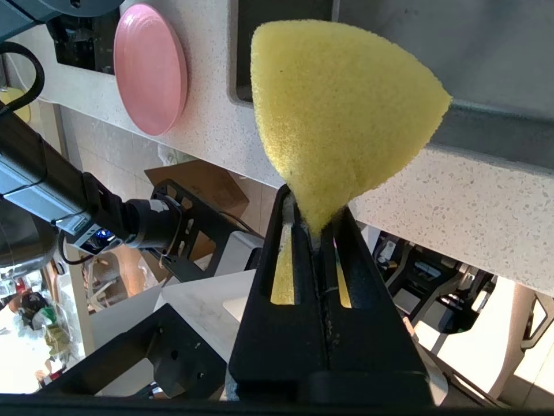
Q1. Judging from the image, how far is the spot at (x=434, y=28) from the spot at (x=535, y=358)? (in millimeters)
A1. 1152 millimeters

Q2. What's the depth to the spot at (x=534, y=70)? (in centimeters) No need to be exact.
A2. 45 centimeters

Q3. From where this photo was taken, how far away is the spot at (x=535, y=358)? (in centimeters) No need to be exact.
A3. 117 centimeters

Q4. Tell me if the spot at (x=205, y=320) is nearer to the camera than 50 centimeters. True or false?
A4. True

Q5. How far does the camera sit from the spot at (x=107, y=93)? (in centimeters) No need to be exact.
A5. 75 centimeters

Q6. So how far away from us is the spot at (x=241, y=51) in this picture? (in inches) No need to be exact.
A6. 20 inches

